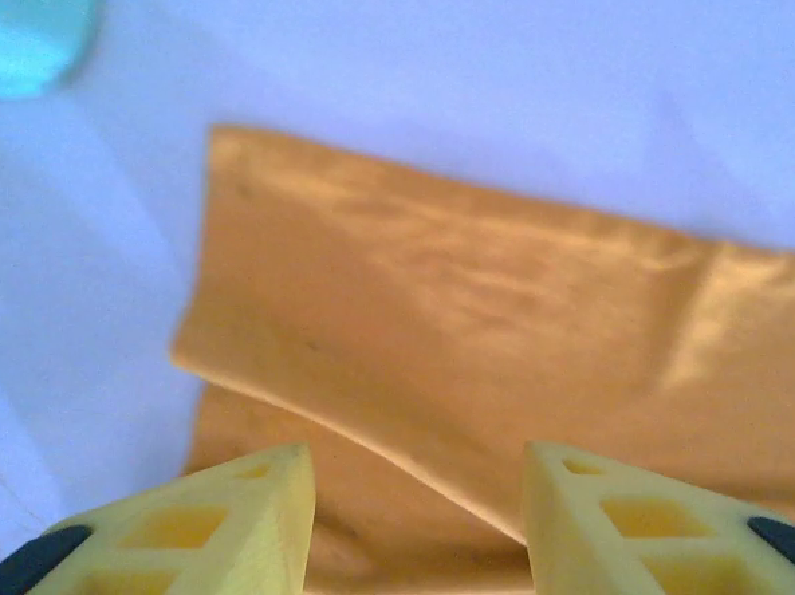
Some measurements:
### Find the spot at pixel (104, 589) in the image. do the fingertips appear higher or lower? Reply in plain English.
The fingertips are higher in the image.

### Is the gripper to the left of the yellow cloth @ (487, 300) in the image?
yes

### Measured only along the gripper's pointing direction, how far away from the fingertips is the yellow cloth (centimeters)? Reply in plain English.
Approximately 11.5 centimetres.

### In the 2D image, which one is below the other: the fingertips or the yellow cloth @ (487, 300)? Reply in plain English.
The fingertips appear below the yellow cloth @ (487, 300) in the 2D image.

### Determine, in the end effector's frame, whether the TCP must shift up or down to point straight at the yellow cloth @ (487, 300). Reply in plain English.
The gripper should go down.

